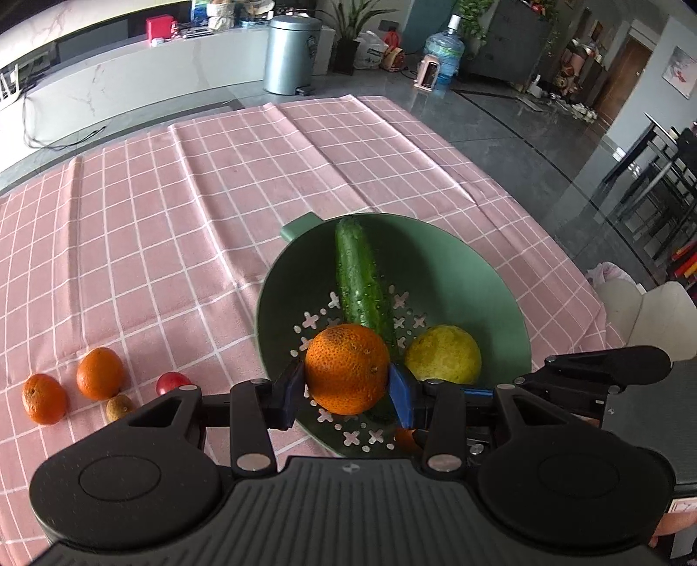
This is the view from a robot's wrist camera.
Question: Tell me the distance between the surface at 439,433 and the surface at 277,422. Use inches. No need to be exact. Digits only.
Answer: 2

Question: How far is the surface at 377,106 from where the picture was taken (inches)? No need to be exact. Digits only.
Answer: 22

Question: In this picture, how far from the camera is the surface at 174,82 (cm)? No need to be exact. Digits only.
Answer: 114

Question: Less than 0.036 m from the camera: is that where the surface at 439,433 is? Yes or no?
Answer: no

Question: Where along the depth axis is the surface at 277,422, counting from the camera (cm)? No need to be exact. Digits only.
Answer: 10

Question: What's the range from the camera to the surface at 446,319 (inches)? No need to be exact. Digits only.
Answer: 11

